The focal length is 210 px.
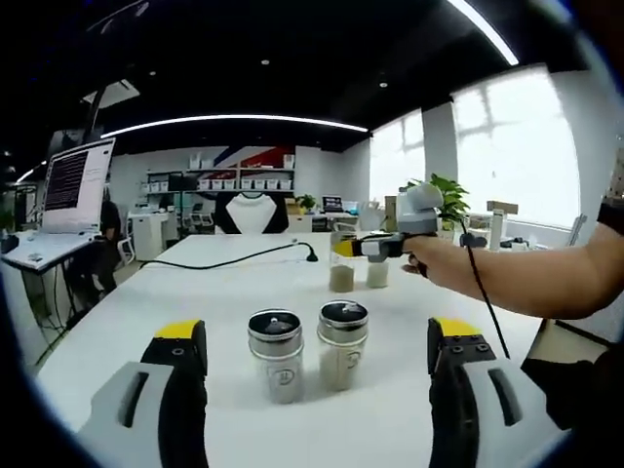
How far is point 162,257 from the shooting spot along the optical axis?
534 millimetres

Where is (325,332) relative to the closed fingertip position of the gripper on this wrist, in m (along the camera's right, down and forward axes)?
(0.008, 0.033, 0.032)

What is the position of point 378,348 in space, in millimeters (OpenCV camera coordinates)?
(78, 150, 225)

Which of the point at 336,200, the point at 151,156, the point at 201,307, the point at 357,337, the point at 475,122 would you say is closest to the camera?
the point at 357,337

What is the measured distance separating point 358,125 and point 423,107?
65.50 inches

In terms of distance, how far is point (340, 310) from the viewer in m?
0.168

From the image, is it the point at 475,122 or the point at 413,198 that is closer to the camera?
the point at 413,198

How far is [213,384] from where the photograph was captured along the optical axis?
0.473ft

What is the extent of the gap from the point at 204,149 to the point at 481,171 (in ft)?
18.702

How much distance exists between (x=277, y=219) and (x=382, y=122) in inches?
139.62

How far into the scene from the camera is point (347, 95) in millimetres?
2915

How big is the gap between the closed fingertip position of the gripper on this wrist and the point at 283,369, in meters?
0.059

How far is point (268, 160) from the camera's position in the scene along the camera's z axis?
4932 millimetres

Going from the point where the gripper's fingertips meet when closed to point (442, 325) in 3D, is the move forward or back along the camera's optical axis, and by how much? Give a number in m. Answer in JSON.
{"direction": "back", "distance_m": 0.037}

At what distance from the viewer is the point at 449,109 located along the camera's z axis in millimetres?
2020

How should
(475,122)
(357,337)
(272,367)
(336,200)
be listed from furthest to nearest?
(336,200) > (475,122) > (357,337) > (272,367)

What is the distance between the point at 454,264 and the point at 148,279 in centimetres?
60.2

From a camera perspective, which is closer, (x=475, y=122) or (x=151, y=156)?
(x=475, y=122)

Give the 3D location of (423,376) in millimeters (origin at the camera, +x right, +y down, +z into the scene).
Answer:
(116, 159, 161)

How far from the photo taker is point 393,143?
344.8 cm

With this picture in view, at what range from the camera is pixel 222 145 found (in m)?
4.531

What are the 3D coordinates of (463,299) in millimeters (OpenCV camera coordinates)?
(305, 142, 334)

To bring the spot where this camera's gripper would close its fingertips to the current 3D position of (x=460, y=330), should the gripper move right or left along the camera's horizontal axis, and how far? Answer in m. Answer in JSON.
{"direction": "right", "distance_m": 0.078}

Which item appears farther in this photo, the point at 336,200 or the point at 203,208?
the point at 203,208

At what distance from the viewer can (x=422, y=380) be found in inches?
6.13

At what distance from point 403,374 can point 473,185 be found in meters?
2.629

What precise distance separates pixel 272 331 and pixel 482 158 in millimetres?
2742
